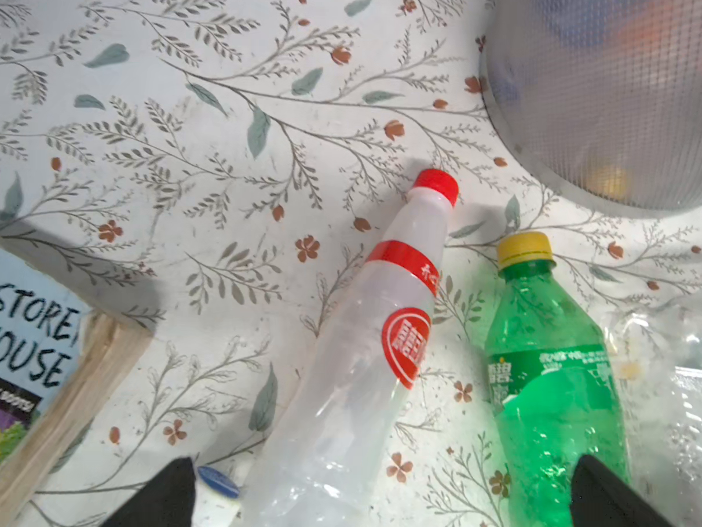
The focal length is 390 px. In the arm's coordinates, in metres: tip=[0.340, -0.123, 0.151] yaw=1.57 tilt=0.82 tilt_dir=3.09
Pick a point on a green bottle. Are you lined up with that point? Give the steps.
Green bottle: pixel (556, 403)
Spot straight below the gripper: (366, 449)
Gap right in the image ≈ 0.089 m
Gap up in the image ≈ 0.018 m
Image right, in the arm's axes = (cos(yaw), sin(yaw)) = (cos(1.57), sin(1.57)) = (0.001, 1.000)
Image up, in the arm's axes = (-sin(yaw), cos(yaw)) = (-1.000, 0.001)
Move = gap right × image right + gap up × image up = 0.089 × (0.001, 1.000) + 0.018 × (-1.000, 0.001) = (-0.018, 0.089) m
Target = tip + move = (0.340, -0.123) + (-0.018, 0.089) = (0.322, -0.034) m
Length of the move = √((-0.018)² + 0.089²) = 0.091 m
Lined up (within 0.02 m)? 0.091 ≥ 0.02, so no
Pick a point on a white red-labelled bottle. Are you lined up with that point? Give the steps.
White red-labelled bottle: pixel (309, 484)
Spot straight below the gripper: (366, 449)
Gap right in the image ≈ -0.025 m
Gap up in the image ≈ -0.012 m
Image right, in the arm's axes = (cos(yaw), sin(yaw)) = (cos(1.57), sin(1.57)) = (0.001, 1.000)
Image up, in the arm's axes = (-sin(yaw), cos(yaw)) = (-1.000, 0.001)
Move = gap right × image right + gap up × image up = -0.025 × (0.001, 1.000) + (-0.012) × (-1.000, 0.001) = (0.012, -0.025) m
Target = tip + move = (0.340, -0.123) + (0.012, -0.025) = (0.352, -0.148) m
Length of the move = √(0.012² + (-0.025)²) = 0.028 m
Lined up (within 0.02 m)? 0.028 ≥ 0.02, so no
